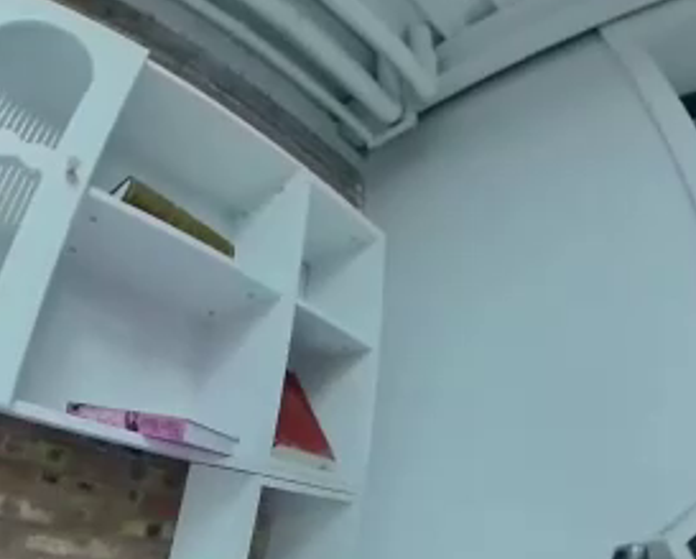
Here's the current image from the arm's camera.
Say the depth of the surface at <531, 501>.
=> 33.6 inches.
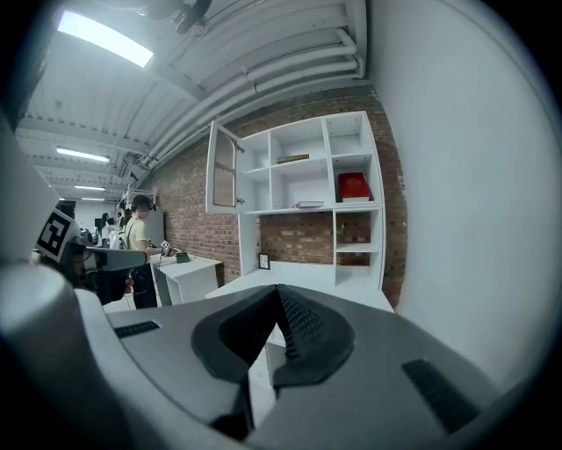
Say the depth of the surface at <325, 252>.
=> 42.4 inches.
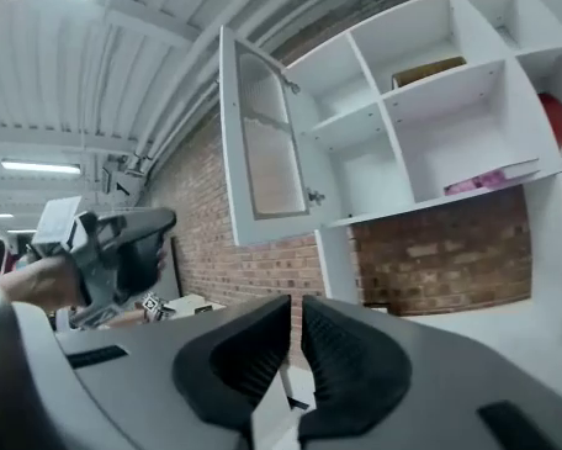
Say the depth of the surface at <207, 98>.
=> 55.8 inches.
